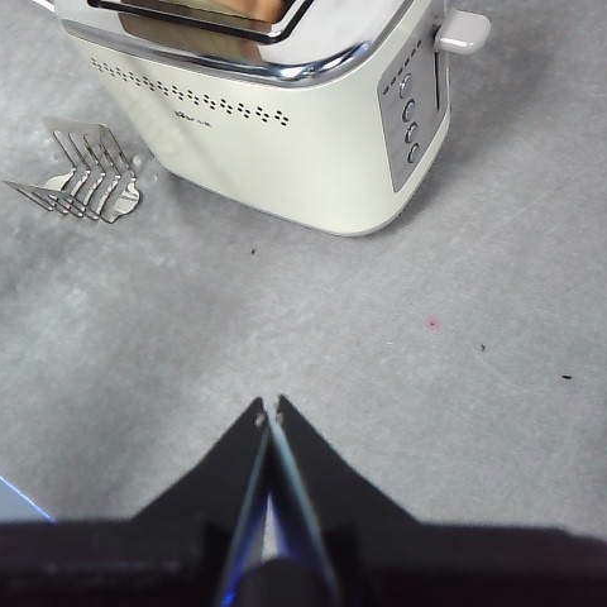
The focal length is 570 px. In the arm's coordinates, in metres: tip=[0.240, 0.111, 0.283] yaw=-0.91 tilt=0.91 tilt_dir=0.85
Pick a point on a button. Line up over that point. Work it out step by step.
Button: pixel (405, 87)
Spot straight below the gripper: (372, 562)
Gap right in the picture ≈ 0.050 m
Gap up in the picture ≈ 0.244 m
Picture right, in the arm's axes = (cos(yaw), sin(yaw)) = (cos(-0.91), sin(-0.91)) = (0.614, -0.790)
Picture up, in the arm's axes = (-sin(yaw), cos(yaw)) = (0.790, 0.614)
Move = gap right · picture right + gap up · picture up = 0.050 · (0.614, -0.790) + 0.244 · (0.790, 0.614) = (0.223, 0.110) m
Target = tip + move = (0.240, 0.111) + (0.223, 0.110) = (0.463, 0.221) m
Distance to move = √(0.223² + 0.110²) = 0.249 m
Lined up to begin with (within 0.02 m)? 0.249 ≥ 0.02, so no
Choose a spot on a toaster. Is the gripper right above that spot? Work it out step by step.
Toaster: pixel (301, 108)
Spot straight below the gripper: (372, 562)
Gap right in the picture ≈ -0.008 m
Gap up in the picture ≈ 0.214 m
Picture right, in the arm's axes = (cos(yaw), sin(yaw)) = (cos(-0.91), sin(-0.91)) = (0.614, -0.790)
Picture up, in the arm's axes = (-sin(yaw), cos(yaw)) = (0.790, 0.614)
Move = gap right · picture right + gap up · picture up = -0.008 · (0.614, -0.790) + 0.214 · (0.790, 0.614) = (0.164, 0.138) m
Target = tip + move = (0.240, 0.111) + (0.164, 0.138) = (0.404, 0.249) m
Distance to move = √(0.164² + 0.138²) = 0.214 m
Lined up (within 0.02 m)? 0.214 ≥ 0.02, so no
